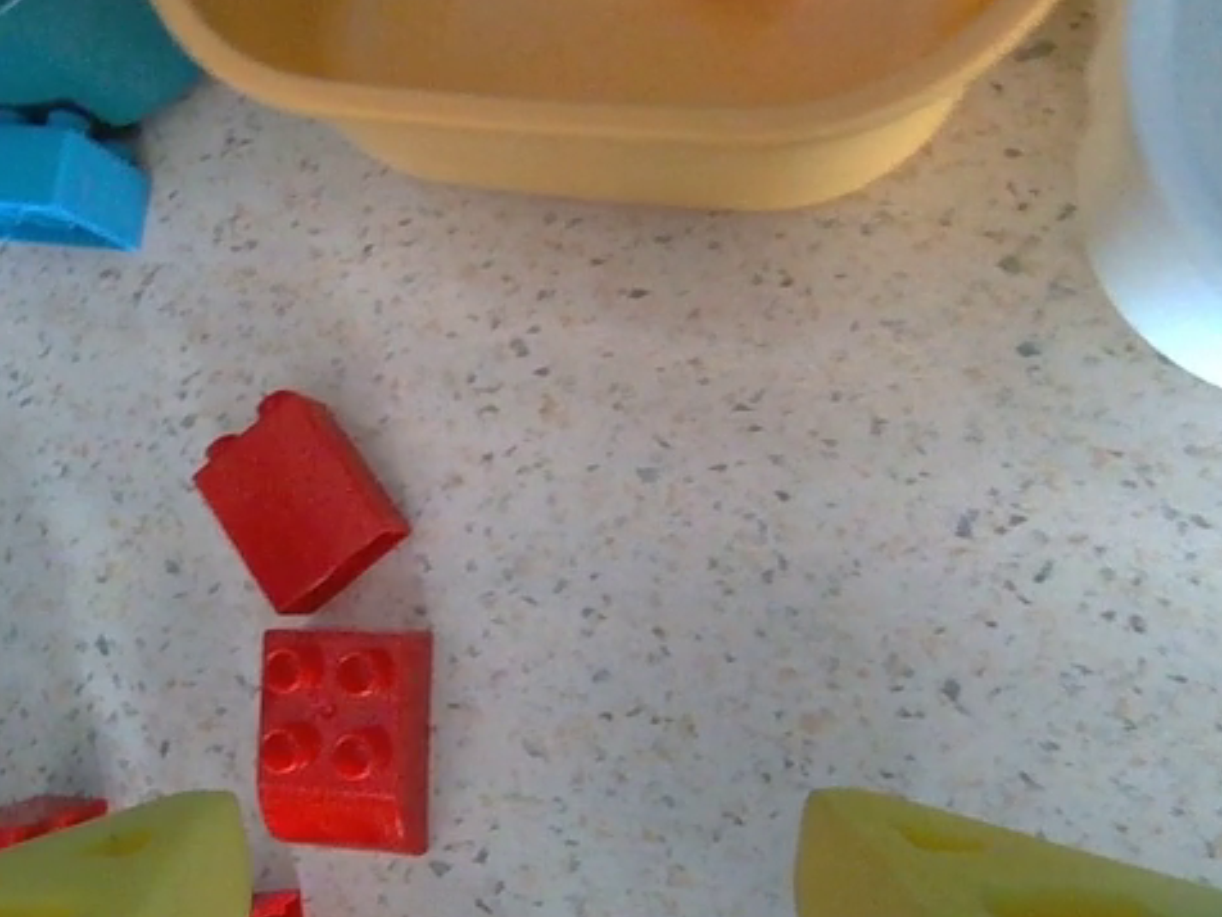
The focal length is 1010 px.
need width of the square red brick at <350, 735>
1) 50 mm 2) 25 mm 3) 35 mm 4) 18 mm
3

the depth at the sloped red brick at <301, 499>?
1) 107 mm 2) 216 mm
2

Give the depth of the square red brick at <350, 735> relative to the camera.
1) 46 mm 2) 75 mm 3) 198 mm 4) 122 mm
3

How wide does the sloped red brick at <301, 499> measure?
1) 33 mm 2) 69 mm
1

